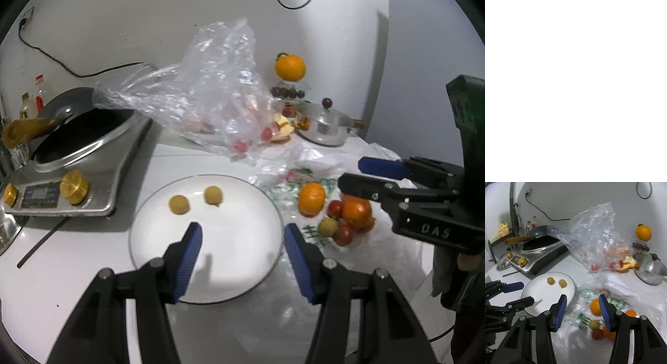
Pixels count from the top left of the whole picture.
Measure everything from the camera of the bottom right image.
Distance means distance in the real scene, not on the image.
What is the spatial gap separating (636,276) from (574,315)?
288 mm

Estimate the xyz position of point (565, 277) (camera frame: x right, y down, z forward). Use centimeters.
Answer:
(-3.3, 1.6, 28.5)

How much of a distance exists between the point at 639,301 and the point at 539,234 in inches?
21.88

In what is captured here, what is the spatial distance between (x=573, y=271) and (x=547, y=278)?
114mm

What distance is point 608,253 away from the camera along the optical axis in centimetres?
30.5

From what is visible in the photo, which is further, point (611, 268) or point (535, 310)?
point (611, 268)

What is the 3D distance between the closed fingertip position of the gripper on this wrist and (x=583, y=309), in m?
0.108

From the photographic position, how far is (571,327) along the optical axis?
0.179 m

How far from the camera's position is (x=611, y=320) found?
66 mm

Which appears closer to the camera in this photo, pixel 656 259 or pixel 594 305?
pixel 594 305

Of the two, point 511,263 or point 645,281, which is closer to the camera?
point 645,281

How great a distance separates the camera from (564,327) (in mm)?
180

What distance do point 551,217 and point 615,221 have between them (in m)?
0.521

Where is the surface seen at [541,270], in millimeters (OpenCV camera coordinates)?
(-160, -13, 383)

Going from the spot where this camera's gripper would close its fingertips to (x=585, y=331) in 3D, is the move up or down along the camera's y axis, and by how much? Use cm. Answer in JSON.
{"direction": "down", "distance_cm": 9.9}

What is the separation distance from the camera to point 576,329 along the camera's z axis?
174 mm

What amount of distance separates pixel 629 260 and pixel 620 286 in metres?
0.242

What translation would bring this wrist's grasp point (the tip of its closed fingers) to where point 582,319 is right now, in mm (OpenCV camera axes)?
(3, 79, 67)

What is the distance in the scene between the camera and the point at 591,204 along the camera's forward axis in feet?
1.427

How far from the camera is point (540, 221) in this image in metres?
0.666

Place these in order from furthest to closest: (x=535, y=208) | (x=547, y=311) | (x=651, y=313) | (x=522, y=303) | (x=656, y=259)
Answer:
(x=535, y=208)
(x=656, y=259)
(x=651, y=313)
(x=522, y=303)
(x=547, y=311)

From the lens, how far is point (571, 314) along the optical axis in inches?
8.14

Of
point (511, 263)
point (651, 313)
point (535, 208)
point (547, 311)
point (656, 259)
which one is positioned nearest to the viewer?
point (547, 311)

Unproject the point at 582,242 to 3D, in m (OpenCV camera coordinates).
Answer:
(0.025, -0.120, 0.320)

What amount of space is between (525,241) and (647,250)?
728 millimetres

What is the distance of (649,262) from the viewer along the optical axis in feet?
0.807

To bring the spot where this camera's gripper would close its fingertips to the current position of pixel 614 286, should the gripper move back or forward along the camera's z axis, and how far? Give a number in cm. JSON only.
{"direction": "forward", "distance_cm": 6.8}
